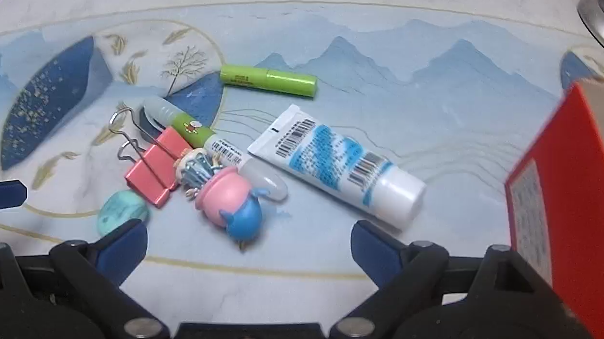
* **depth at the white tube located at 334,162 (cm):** 23
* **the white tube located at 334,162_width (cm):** 4
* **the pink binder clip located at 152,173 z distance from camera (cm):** 25
